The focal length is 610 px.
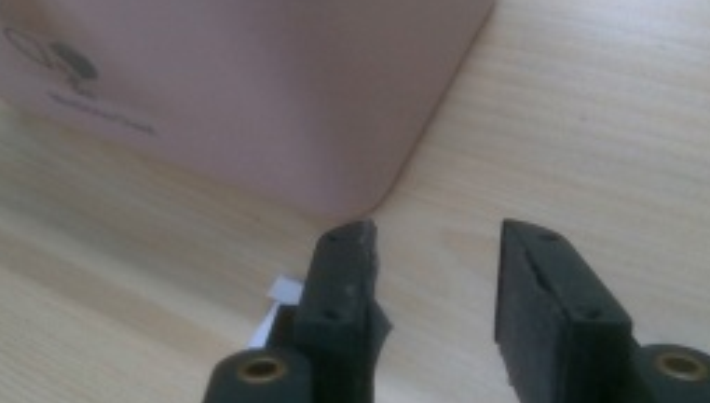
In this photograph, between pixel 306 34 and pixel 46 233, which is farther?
pixel 46 233

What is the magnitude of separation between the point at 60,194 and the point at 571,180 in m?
0.209

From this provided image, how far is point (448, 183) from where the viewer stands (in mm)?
225

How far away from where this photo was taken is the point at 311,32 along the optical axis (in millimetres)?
154

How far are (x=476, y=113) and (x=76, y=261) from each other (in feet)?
0.553

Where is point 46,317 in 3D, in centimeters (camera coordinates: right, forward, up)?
(-11.7, 23.2, -4.4)

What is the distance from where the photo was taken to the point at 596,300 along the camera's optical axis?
2.95 inches

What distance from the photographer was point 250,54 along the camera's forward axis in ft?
0.511

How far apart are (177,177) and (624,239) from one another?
0.174 m

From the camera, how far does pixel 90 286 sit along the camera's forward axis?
235mm

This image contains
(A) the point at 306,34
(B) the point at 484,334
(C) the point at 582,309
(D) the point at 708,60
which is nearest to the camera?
(C) the point at 582,309

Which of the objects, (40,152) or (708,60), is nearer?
(708,60)

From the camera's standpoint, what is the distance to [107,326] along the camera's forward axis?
0.224 m

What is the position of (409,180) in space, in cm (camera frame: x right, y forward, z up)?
(2.1, 22.9, 0.8)

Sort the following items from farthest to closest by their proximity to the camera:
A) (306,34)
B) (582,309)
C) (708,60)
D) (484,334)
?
1. (708,60)
2. (484,334)
3. (306,34)
4. (582,309)

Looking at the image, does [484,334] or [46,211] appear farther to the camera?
[46,211]

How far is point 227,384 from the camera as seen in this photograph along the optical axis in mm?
66

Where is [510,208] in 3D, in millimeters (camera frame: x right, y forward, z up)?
(55, 213, -3)

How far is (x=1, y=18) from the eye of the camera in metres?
0.204

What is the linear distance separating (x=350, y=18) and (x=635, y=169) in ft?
0.382

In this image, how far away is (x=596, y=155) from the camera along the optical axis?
217 millimetres

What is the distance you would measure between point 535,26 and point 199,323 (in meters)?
0.183

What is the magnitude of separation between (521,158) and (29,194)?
0.683 ft
